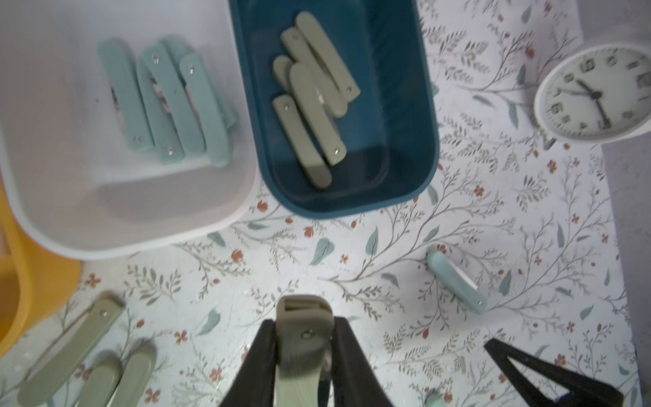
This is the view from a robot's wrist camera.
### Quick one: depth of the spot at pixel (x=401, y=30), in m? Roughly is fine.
approx. 0.22 m

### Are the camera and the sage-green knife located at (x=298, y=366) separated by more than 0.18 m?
no

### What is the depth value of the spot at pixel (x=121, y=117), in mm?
approx. 206 mm

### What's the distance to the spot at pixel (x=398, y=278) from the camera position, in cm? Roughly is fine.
approx. 26 cm

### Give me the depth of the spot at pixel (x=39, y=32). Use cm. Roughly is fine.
approx. 19 cm

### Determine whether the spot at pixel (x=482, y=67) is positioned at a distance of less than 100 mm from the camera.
no

